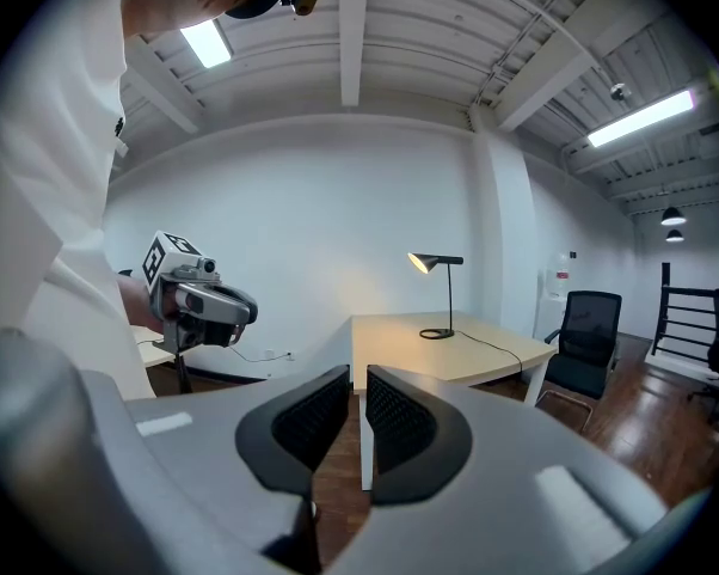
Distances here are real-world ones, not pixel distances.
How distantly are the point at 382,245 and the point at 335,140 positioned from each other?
1.043m

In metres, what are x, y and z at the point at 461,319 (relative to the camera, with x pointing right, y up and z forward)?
(0.733, -0.237, 1.188)

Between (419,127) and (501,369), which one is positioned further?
(419,127)

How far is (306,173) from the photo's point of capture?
1.333 metres

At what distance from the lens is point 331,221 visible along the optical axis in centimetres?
137.8

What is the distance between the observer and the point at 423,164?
135.2 cm

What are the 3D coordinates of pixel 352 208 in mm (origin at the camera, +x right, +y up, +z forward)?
(-55, 633, 1372)

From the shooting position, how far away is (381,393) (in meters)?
0.093

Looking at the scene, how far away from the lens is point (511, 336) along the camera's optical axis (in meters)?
0.787

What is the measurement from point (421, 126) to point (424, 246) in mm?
1206

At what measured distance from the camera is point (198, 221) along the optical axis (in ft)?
4.363

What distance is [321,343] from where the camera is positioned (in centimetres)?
146.2

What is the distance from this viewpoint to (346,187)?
135.5 centimetres

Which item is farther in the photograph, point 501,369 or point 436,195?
point 436,195

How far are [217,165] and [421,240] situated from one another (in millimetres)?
2059

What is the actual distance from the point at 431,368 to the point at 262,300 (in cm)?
136.3

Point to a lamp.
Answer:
(448, 294)
